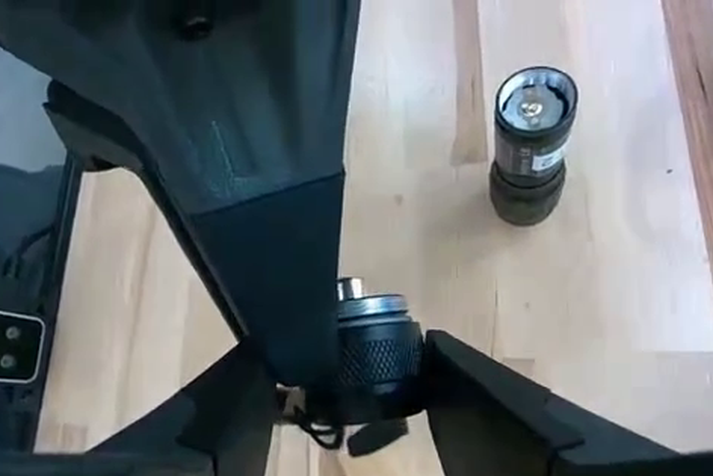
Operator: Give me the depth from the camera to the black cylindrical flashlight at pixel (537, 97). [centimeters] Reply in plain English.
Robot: The estimated depth of the black cylindrical flashlight at pixel (537, 97) from the camera is 18.3 centimeters.
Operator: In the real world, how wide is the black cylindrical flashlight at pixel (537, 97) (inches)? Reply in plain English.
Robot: The true width of the black cylindrical flashlight at pixel (537, 97) is 1.1 inches.
